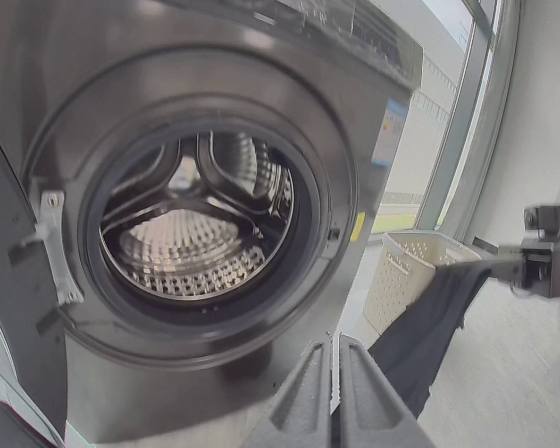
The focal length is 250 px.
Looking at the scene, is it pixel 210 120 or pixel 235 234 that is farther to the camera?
pixel 235 234

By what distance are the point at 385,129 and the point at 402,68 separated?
10.5cm

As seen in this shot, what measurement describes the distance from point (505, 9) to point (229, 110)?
9.080 feet

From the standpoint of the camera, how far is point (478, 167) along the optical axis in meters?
1.590

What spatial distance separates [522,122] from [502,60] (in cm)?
58.9

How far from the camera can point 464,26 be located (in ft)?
3.921

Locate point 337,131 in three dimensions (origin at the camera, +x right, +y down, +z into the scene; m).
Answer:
(0.077, -0.130, 0.321)

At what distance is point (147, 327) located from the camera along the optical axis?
314mm

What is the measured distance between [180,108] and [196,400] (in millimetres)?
499

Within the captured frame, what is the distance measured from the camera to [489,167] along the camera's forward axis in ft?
5.443

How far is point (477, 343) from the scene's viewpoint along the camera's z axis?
30.18 inches

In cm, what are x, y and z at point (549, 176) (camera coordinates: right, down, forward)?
(219.2, -36.9, 122.8)

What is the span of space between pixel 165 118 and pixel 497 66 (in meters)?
2.499

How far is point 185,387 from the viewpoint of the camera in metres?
0.391

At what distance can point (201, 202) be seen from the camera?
578 millimetres

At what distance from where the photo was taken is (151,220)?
21.37 inches

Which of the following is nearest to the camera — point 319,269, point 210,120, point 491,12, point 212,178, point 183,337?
point 210,120

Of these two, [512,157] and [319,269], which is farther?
[512,157]

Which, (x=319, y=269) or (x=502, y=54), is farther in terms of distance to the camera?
(x=502, y=54)

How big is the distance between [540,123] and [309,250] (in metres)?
2.437

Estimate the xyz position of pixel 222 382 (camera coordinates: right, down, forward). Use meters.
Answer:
(-0.120, 0.304, 0.433)

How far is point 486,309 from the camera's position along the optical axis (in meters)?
0.990

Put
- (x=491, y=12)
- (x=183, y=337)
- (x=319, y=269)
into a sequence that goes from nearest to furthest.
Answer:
(x=183, y=337) < (x=319, y=269) < (x=491, y=12)
